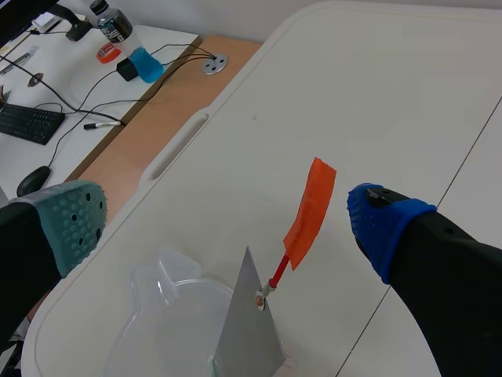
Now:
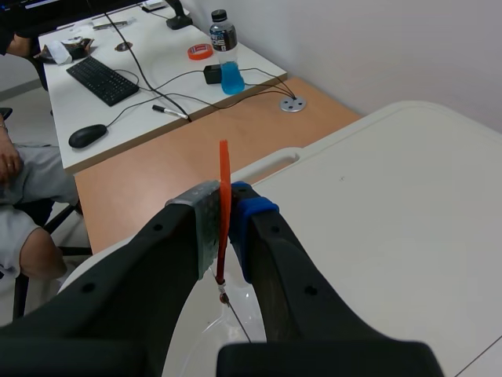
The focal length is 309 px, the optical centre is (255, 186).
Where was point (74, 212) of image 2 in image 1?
hidden
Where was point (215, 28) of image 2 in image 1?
[102, 21]
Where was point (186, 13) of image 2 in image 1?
[82, 18]
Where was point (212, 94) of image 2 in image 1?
[136, 89]
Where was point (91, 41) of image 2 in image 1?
[1, 88]
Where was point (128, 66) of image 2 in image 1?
[46, 97]
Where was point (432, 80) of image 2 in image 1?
out of view
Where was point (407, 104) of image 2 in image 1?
[298, 13]
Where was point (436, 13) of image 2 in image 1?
out of view
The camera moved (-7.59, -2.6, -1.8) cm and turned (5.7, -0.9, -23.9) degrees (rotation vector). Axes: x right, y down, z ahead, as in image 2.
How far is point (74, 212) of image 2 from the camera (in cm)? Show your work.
In image 1: hidden, so can't triangulate
Estimated depth ≈ 165.9 cm
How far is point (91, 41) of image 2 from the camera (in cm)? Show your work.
In image 1: (1, 88)
Lens distortion: too large to triangulate
Estimated depth ≈ 130.1 cm
